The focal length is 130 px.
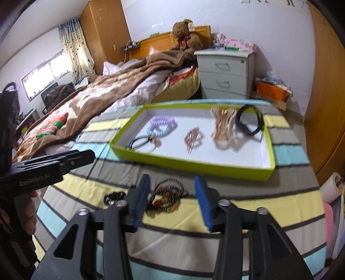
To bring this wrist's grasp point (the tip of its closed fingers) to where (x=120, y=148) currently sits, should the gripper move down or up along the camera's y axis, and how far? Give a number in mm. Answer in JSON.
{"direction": "up", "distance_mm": 30}

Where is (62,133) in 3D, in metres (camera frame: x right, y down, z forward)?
(-0.595, -0.062, 0.541)

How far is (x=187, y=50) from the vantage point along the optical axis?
2.836 feet

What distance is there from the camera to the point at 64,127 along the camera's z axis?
61.4 centimetres

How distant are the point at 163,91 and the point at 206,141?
0.673 meters

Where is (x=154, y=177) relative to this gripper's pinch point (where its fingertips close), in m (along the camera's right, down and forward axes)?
(-0.028, 0.015, 0.076)

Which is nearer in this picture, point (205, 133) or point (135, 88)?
point (205, 133)

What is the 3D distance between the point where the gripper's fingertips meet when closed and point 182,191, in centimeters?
5.6

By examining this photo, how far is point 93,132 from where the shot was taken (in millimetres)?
355

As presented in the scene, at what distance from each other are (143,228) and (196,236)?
2.72 inches

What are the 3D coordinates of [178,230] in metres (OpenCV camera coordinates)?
(0.009, 0.106, 0.139)

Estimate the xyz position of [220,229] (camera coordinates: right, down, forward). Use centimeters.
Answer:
(2.9, 5.1, 6.4)

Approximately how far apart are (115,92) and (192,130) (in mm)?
771

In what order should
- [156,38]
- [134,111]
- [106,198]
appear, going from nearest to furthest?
[106,198] → [134,111] → [156,38]

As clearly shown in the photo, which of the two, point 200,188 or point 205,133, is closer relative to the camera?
point 200,188

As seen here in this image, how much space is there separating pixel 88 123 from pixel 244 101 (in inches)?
25.03

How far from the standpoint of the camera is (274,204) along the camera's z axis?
0.127 m

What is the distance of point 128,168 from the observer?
228 mm

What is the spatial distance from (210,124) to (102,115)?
0.380 m

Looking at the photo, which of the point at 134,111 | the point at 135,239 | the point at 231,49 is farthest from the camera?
the point at 231,49

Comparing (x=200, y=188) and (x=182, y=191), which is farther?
(x=182, y=191)

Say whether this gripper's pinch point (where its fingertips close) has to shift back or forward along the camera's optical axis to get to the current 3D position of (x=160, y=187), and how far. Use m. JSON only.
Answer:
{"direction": "forward", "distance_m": 0.056}

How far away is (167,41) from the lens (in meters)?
1.262

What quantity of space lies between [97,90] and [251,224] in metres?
1.318

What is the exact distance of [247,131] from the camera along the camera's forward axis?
0.217m

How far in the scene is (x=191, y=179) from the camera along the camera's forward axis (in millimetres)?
189

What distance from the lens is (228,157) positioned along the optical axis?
20.2cm
